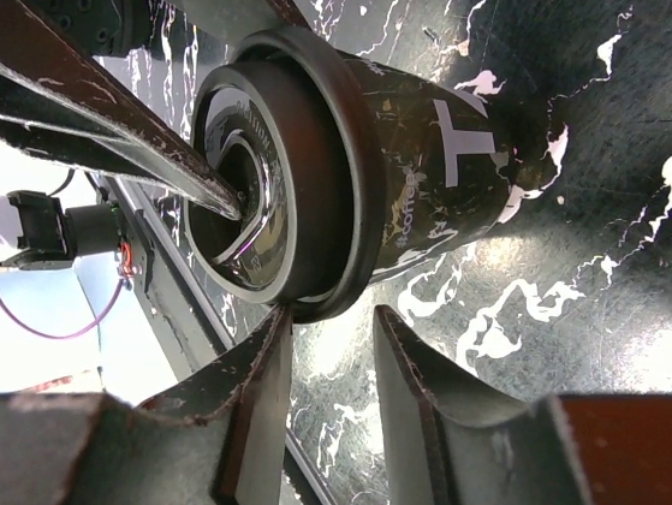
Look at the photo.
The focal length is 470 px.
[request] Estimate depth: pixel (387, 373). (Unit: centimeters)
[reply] ~10.0 cm
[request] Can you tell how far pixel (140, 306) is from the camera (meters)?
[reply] ~0.628 m
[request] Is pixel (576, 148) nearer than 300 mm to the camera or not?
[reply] yes
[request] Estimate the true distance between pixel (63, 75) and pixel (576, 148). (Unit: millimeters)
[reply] ~160 mm
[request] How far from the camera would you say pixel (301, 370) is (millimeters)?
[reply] ~339 mm
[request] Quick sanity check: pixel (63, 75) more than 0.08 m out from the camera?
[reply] yes
